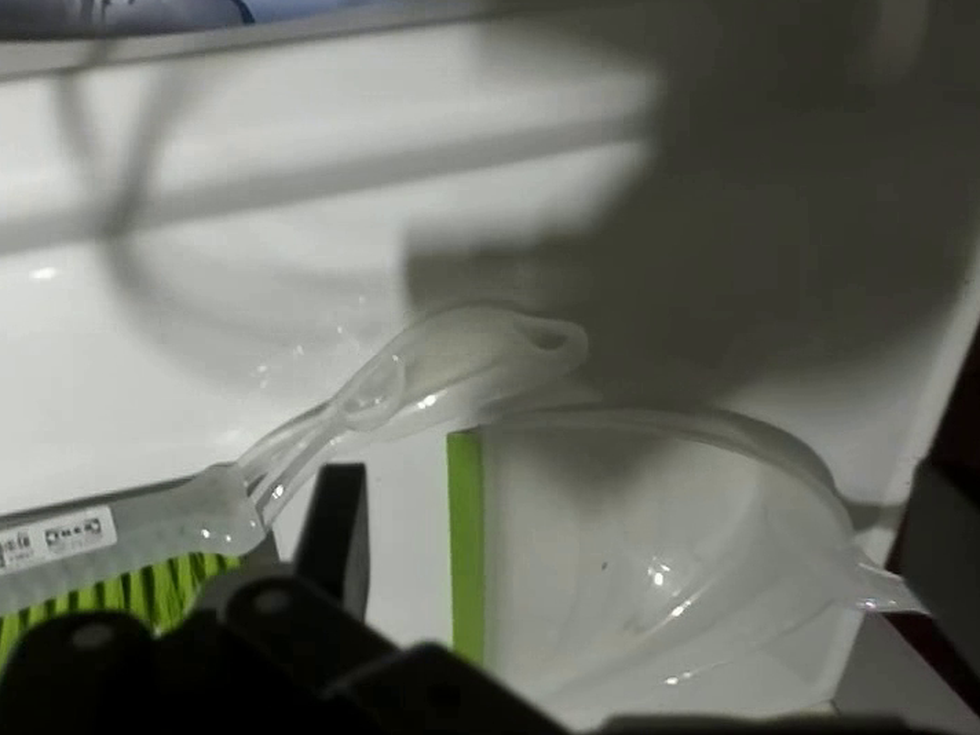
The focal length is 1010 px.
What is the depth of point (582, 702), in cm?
55.9
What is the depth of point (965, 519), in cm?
14.4
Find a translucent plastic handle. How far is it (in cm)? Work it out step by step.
Position in the image: (481, 350)
Edges: (242, 471), (550, 319)
Size in the image = √((550 - 242)² + (471 - 319)²) = 343 px
Physical size ≈ 12.4 cm
Distance = focal length × physical size / size in the image = 1010 × 12.4 / 343 = 36.5 cm
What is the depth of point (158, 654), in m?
0.111
